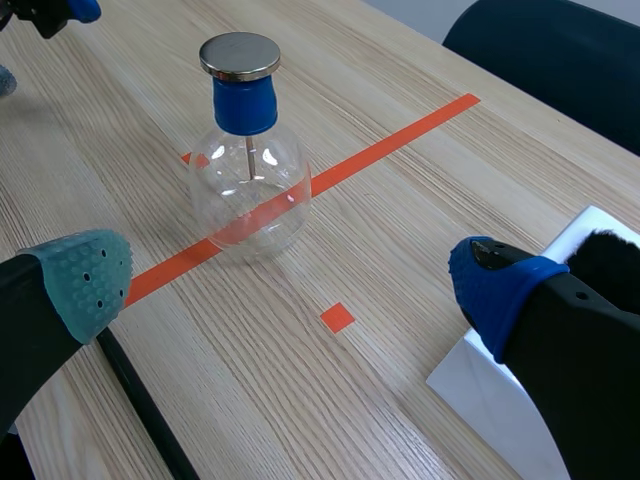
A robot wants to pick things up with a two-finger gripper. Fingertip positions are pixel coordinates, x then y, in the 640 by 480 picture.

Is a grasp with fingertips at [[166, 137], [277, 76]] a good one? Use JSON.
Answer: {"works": true}

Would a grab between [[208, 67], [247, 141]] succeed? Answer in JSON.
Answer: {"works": true}

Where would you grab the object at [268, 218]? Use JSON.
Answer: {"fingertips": [[202, 78], [285, 120]]}

